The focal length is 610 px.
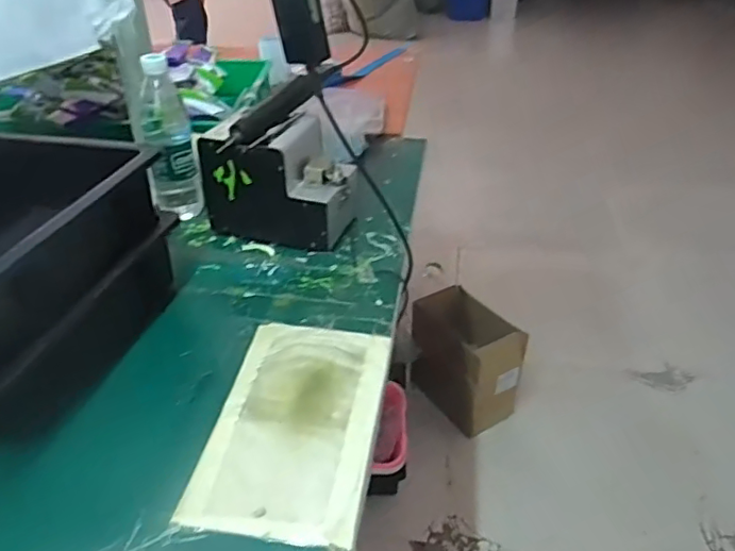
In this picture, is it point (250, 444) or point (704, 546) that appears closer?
point (250, 444)

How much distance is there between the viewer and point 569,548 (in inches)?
55.27

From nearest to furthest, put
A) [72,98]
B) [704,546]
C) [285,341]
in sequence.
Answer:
[285,341], [72,98], [704,546]

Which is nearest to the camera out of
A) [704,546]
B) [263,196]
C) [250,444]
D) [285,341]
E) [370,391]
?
[250,444]

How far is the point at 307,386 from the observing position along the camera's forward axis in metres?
0.627

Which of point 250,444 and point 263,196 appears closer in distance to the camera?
point 250,444

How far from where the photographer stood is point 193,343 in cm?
69.2

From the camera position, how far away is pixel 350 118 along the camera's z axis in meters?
1.068

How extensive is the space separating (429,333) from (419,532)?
48.8 cm

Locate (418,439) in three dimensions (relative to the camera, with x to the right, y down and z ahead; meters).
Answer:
(0.130, 0.420, 1.528)

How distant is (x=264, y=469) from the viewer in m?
0.540

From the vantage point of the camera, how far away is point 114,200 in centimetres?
66.3

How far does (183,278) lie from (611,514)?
1142mm

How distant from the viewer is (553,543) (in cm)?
141.3

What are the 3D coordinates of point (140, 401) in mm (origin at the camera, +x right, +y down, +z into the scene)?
(-233, 130, 620)

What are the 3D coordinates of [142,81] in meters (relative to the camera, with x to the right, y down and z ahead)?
(-0.306, -0.262, 0.840)

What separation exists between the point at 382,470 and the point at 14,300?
3.052 feet

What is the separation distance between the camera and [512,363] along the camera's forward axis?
147.1 centimetres

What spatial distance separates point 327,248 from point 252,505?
16.14 inches

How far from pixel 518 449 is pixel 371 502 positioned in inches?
15.15

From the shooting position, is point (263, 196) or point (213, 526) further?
point (263, 196)

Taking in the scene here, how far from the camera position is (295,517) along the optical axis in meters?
0.503

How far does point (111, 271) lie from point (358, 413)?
0.308 metres
